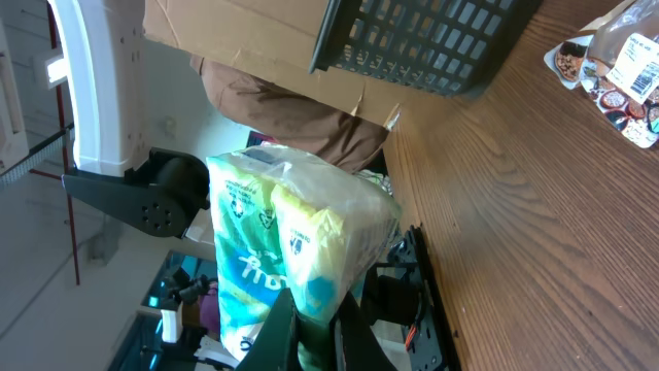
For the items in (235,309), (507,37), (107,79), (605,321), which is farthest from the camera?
(507,37)

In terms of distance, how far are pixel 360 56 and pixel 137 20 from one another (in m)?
0.29

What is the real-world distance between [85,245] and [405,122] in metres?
4.51

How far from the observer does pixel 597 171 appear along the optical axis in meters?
0.31

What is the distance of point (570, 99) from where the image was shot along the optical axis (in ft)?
1.20

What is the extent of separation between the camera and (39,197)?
11.473 ft

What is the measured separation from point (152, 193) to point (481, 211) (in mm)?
406

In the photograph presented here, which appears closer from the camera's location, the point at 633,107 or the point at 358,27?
the point at 633,107

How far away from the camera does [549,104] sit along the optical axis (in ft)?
1.29

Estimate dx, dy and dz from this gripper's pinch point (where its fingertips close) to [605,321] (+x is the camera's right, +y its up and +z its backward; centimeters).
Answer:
(22.3, -7.4, -16.9)

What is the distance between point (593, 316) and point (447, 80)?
371 mm

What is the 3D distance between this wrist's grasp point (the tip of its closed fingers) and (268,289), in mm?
17

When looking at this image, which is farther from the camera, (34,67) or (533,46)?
(34,67)

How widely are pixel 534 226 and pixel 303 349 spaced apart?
362 mm

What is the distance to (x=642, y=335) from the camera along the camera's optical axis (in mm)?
240

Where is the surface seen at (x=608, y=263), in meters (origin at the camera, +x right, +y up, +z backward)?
(0.235, -0.066, -0.277)

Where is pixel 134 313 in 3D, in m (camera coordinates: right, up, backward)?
(-2.168, -1.462, -3.731)

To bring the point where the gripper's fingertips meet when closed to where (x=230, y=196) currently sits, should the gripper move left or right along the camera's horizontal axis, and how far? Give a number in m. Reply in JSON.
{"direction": "left", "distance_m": 0.027}

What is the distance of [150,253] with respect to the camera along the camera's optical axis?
420.3 cm

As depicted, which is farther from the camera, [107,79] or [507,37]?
[507,37]

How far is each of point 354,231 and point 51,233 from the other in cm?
488.0

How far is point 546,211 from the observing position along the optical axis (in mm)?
351

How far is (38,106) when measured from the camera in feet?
10.53

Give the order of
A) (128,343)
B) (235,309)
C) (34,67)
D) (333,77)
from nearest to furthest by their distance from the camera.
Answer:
(235,309), (333,77), (34,67), (128,343)

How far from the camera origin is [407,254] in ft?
1.85

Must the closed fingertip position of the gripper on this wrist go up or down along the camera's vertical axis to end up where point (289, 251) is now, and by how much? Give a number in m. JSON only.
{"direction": "up", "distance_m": 0.019}

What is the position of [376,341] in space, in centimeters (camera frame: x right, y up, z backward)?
(1.0, -3.1, -6.5)
